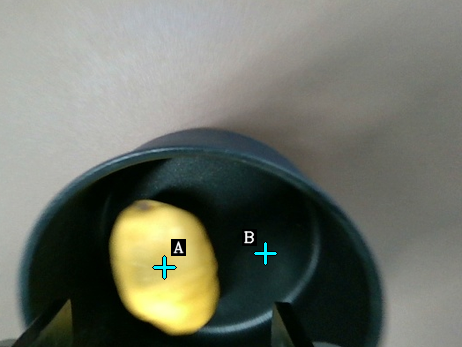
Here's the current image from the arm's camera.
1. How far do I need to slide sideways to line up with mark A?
left by 0.7 cm
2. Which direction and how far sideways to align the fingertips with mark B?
right by 5.8 cm
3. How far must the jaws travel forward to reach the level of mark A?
approx. 2.3 cm
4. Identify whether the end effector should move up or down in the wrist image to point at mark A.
up
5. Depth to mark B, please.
approx. 23.0 cm
